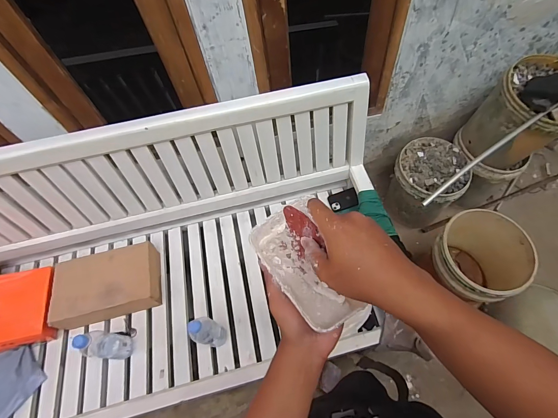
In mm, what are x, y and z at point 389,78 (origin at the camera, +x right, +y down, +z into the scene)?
(419, -497, 1126)

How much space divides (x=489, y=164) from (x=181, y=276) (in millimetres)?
1361

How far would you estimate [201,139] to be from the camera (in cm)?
97.4

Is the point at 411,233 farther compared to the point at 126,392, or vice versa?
the point at 411,233

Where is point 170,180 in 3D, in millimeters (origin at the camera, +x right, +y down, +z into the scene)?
(-366, -100, 1078)

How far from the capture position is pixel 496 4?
0.96 meters

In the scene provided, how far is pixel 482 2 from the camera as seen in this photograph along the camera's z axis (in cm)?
94.3

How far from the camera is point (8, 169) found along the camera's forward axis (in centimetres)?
94.4

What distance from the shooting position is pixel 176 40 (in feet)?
2.88

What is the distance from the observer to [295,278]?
404mm

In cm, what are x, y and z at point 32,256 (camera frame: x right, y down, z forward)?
(-93.6, 17.9, 125.9)

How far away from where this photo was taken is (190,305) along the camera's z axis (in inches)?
45.13

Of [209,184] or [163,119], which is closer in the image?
[163,119]

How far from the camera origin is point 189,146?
983mm

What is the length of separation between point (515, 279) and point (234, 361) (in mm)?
1131

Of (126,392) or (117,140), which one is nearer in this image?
(117,140)

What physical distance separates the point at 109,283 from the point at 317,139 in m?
0.86

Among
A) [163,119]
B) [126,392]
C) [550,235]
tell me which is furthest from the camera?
[550,235]

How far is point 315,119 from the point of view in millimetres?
989

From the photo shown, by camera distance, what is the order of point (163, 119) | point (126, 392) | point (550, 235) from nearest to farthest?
1. point (163, 119)
2. point (126, 392)
3. point (550, 235)

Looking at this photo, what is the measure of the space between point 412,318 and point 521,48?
4.650ft

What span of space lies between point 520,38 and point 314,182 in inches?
38.01

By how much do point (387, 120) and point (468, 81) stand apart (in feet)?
1.18
